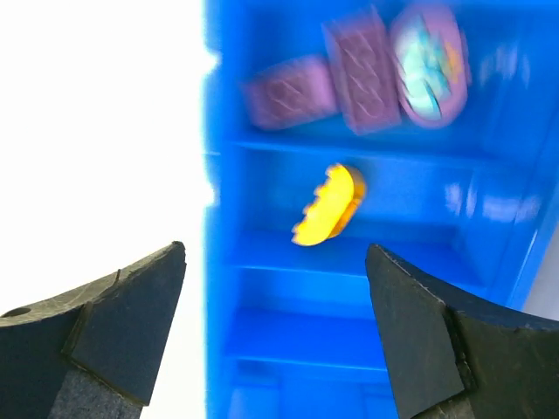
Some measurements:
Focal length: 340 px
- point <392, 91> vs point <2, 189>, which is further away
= point <2, 189>
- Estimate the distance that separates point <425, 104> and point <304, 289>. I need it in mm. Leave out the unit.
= 187
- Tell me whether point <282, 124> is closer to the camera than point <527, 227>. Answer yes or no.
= no
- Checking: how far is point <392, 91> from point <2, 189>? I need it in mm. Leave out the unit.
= 331
